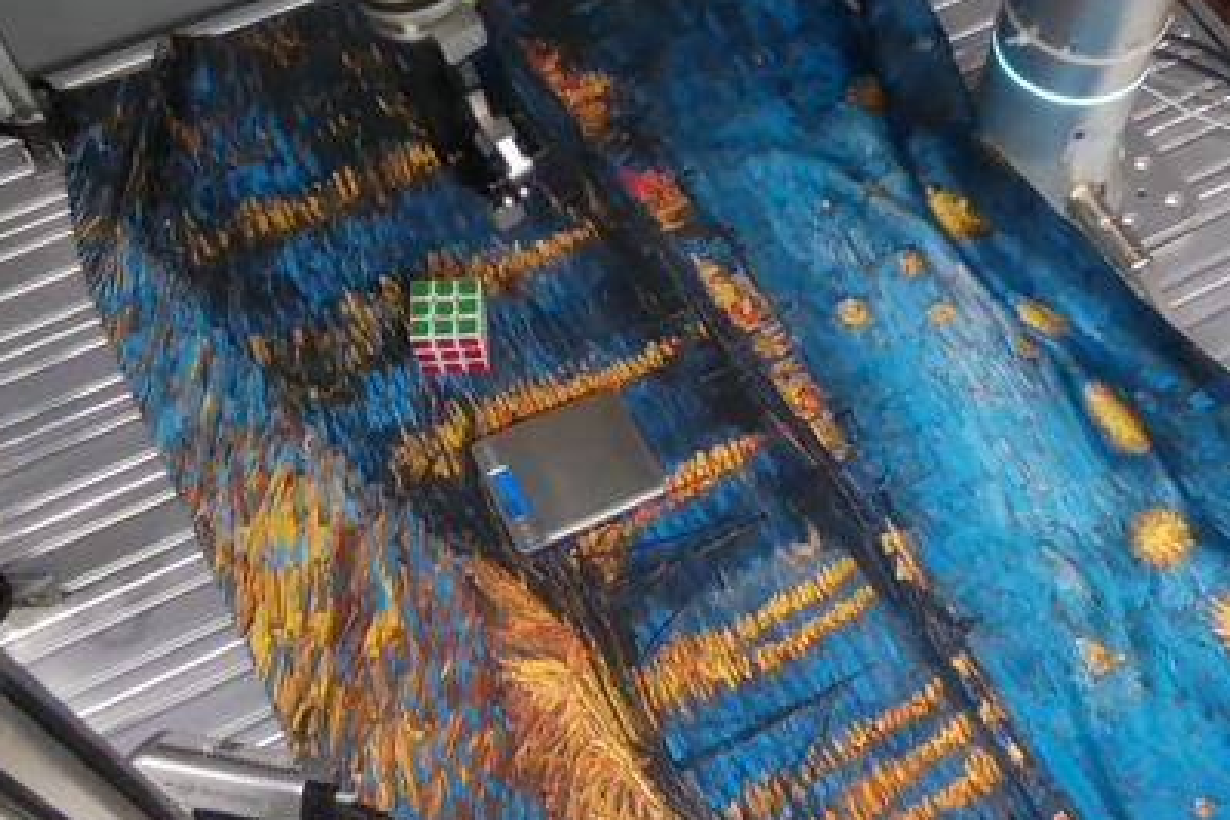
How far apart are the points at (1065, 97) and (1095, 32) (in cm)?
6.9
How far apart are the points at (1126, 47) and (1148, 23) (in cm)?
2.3
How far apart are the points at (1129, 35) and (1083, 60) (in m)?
0.037
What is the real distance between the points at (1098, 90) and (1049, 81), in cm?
3.8
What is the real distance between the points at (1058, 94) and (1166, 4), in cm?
10.1
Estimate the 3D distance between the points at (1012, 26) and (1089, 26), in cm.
7.0
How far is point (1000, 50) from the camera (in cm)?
110.2
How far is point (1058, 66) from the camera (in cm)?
105.9
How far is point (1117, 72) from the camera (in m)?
1.061
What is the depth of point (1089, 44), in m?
1.033
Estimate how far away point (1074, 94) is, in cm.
107.8
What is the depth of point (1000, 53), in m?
1.103
